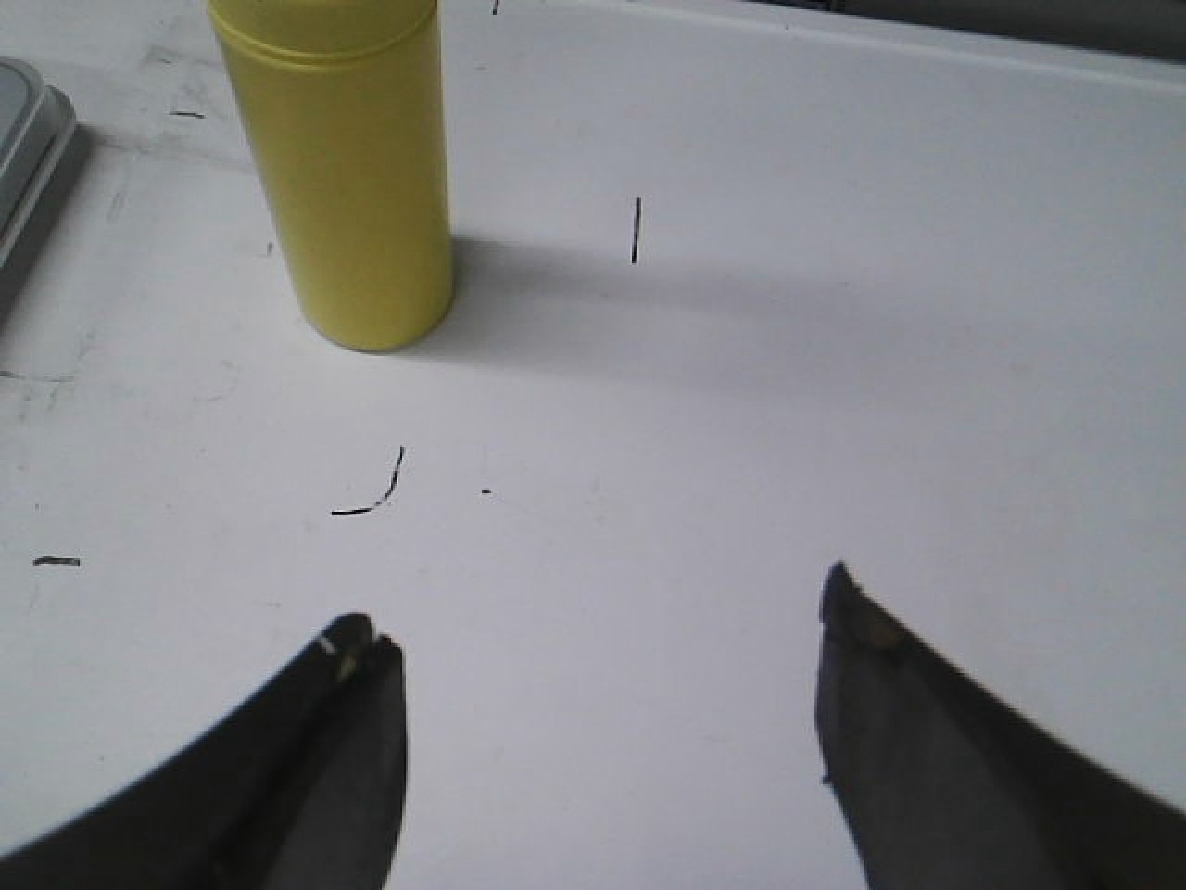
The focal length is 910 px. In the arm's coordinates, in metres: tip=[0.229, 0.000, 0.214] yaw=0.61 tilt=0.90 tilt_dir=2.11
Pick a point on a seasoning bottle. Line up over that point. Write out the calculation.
Seasoning bottle: pixel (343, 177)
Going straight down, the gripper lands at: (560, 850)
Offset right in the image ~ -0.070 m
Offset up in the image ~ 0.177 m
Image right, in the arm's axes = (cos(yaw), sin(yaw)) = (cos(0.61), sin(0.61)) = (0.820, 0.573)
Image up, in the arm's axes = (-sin(yaw), cos(yaw)) = (-0.573, 0.820)
Move = offset right * image right + offset up * image up = -0.070 * (0.820, 0.573) + 0.177 * (-0.573, 0.820) = (-0.159, 0.105) m
Goal = tip + move = (0.229, 0.000) + (-0.159, 0.105) = (0.070, 0.105) m
Distance to move = sqrt((-0.159)**2 + 0.105**2) = 0.191 m
Already lined up (within 0.02 m)? 0.191 >= 0.02, so no
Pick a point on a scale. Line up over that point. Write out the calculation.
Scale: pixel (28, 156)
Going straight down, the gripper lands at: (560, 850)
Offset right in the image ~ -0.210 m
Offset up in the image ~ 0.244 m
Image right, in the arm's axes = (cos(yaw), sin(yaw)) = (cos(0.61), sin(0.61)) = (0.820, 0.573)
Image up, in the arm's axes = (-sin(yaw), cos(yaw)) = (-0.573, 0.820)
Move = offset right * image right + offset up * image up = -0.210 * (0.820, 0.573) + 0.244 * (-0.573, 0.820) = (-0.312, 0.080) m
Goal = tip + move = (0.229, 0.000) + (-0.312, 0.080) = (-0.083, 0.080) m
Distance to move = sqrt((-0.312)**2 + 0.080**2) = 0.322 m
Already lined up (within 0.02 m)? 0.322 >= 0.02, so no
